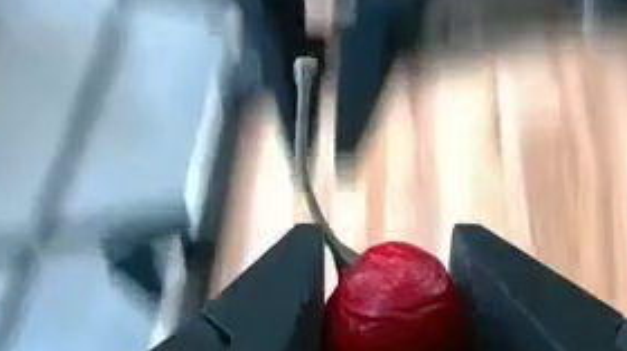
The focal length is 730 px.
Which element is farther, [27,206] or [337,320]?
[27,206]

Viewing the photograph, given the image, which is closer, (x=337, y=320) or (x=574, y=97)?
(x=337, y=320)

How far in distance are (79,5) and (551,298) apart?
3.163 metres

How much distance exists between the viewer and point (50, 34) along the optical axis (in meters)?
2.960

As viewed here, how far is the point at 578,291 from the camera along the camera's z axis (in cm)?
8.2

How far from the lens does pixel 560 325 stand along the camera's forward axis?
0.073m

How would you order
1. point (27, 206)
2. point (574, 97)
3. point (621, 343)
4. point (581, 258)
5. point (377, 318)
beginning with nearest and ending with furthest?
point (621, 343)
point (377, 318)
point (581, 258)
point (574, 97)
point (27, 206)

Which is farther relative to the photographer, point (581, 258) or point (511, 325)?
point (581, 258)

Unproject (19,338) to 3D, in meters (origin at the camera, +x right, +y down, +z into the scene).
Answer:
(-0.782, 0.433, 1.973)

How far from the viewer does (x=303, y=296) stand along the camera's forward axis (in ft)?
0.262

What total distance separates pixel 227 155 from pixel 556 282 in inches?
22.25

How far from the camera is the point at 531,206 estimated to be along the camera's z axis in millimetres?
479

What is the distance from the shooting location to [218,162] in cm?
63.0

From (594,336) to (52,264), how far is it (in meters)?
2.167

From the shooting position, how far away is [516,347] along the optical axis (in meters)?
0.079

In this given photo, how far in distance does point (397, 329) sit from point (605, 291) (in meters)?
0.372

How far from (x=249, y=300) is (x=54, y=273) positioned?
6.960 ft

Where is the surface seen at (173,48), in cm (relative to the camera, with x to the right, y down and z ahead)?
(-47.3, -43.4, 245.6)

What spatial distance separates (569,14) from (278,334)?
0.541 m

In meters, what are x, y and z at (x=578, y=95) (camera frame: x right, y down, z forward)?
(0.190, -0.058, 0.512)

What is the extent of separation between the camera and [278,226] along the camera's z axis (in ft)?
1.878

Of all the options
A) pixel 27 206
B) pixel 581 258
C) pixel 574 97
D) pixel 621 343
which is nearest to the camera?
pixel 621 343

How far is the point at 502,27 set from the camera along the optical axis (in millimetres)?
572
